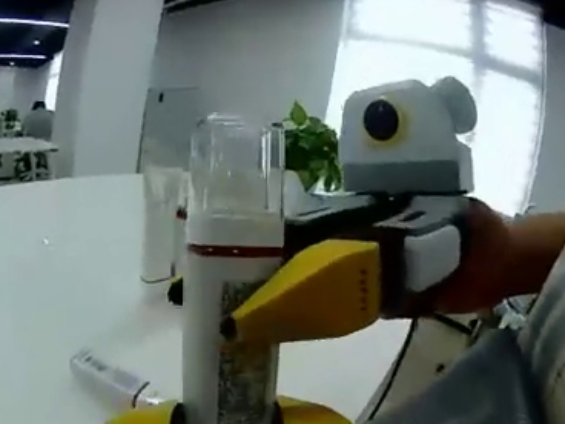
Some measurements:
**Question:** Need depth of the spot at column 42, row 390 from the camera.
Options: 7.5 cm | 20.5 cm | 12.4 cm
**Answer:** 20.5 cm

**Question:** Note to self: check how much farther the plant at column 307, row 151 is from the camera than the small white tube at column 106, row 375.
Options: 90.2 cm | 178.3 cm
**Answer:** 90.2 cm

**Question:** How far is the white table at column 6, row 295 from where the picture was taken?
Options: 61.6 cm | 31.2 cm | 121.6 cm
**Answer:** 31.2 cm

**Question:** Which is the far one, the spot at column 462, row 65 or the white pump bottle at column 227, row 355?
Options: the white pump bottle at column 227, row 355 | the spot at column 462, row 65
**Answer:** the spot at column 462, row 65

